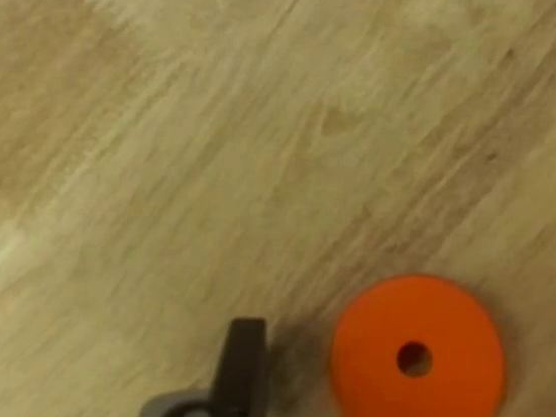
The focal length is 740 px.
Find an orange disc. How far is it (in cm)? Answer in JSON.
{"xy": [417, 408], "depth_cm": 15.3}
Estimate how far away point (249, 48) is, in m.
0.175
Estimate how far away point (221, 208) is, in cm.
17.1
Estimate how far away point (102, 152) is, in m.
0.175
